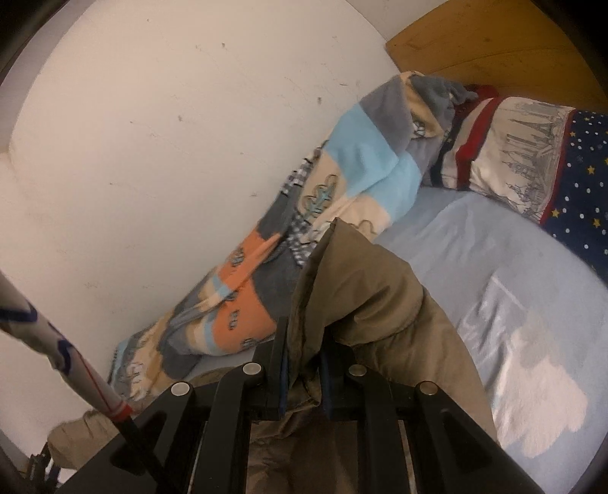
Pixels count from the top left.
[request] Looking at this photo, is point [127, 267] or point [444, 212] farther from where the picture was taken?
[reply] Point [127, 267]
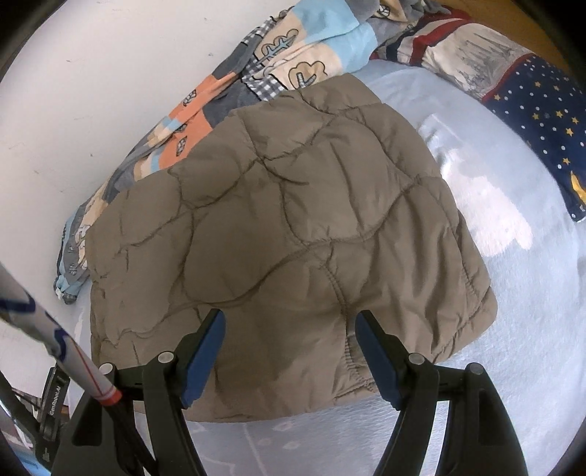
[request] Looking at this photo, is point [242, 308] or point [120, 312] farther from where the picture was taken?
[reply] Point [120, 312]
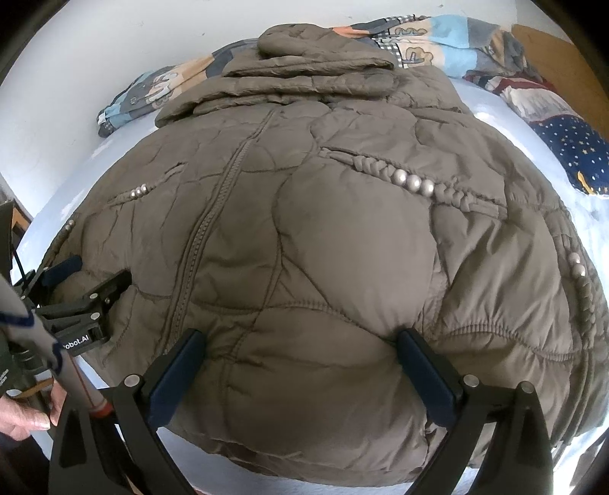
[request] Looking at this photo, is point [153, 112] or point [250, 136] farther from where the picture was taken?
[reply] Point [153, 112]
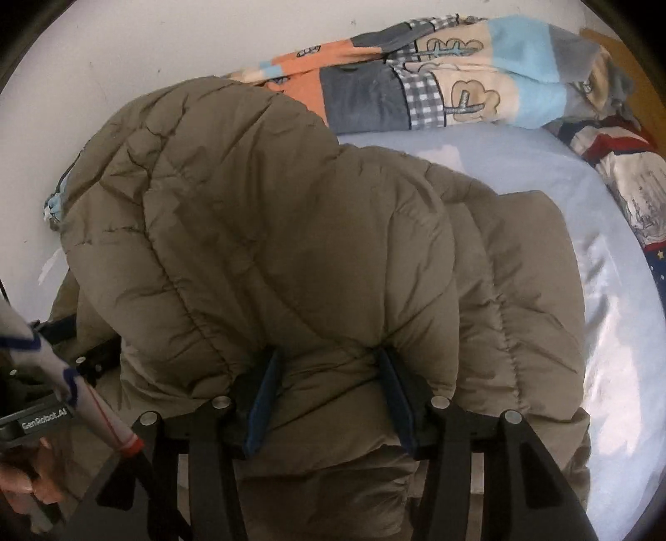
[request] Looking at this photo, is point [270, 105] or point [199, 417] farther from where the picture was taken?
[reply] Point [270, 105]
